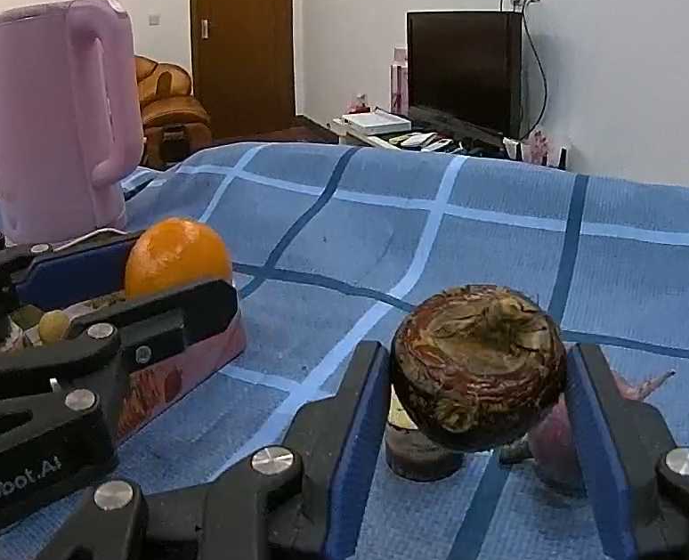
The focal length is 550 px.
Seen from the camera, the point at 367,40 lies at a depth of 302.0 centimeters.
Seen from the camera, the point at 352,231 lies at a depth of 42.4 centimeters.
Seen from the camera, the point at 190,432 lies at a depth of 25.9 centimeters.
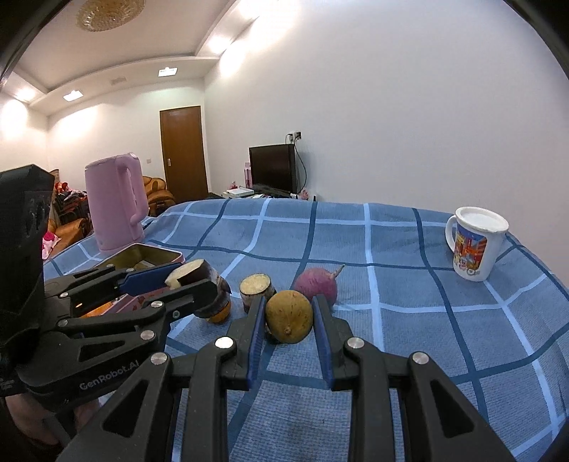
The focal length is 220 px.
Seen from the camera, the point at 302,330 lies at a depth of 10.5 centimeters.
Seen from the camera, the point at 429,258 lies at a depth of 32.0 centimeters.
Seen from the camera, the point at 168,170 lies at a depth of 366.9 centimeters.
